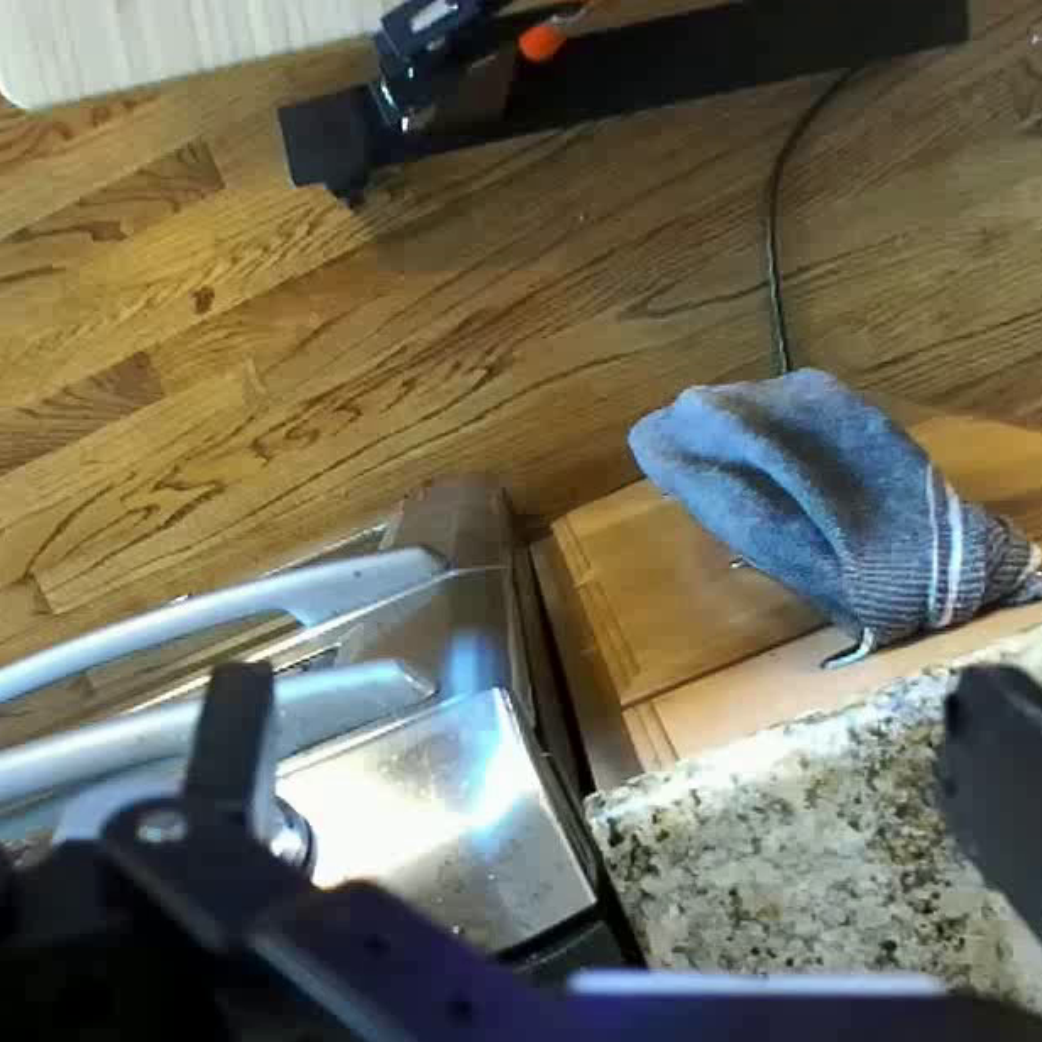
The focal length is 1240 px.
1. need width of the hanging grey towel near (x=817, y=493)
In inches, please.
4.0
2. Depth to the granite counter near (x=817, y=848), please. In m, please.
0.504
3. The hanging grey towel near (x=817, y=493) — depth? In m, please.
0.651
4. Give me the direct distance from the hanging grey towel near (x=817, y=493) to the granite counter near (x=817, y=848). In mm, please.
222
